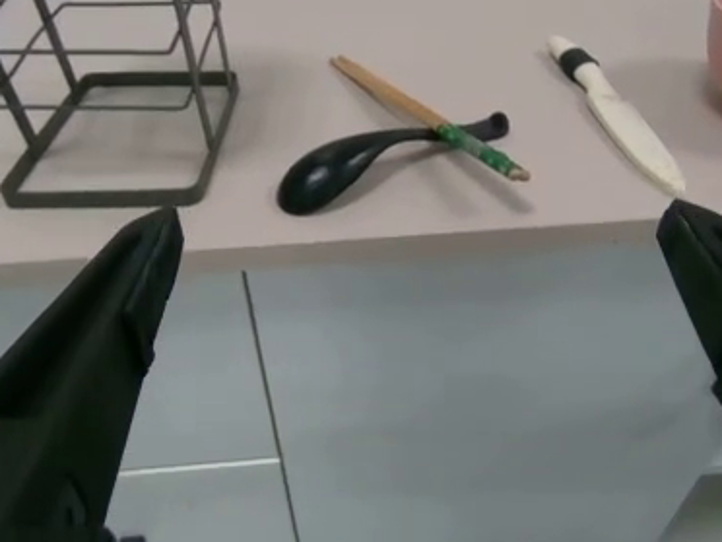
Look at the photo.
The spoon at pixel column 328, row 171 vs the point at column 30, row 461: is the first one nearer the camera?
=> No
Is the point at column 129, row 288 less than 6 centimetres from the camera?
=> No
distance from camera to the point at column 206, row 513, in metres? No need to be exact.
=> Approximately 0.56 metres
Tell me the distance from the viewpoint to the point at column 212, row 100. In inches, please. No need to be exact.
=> Approximately 18 inches
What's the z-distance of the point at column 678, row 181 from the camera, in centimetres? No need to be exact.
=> Approximately 37 centimetres
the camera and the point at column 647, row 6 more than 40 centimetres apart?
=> Yes
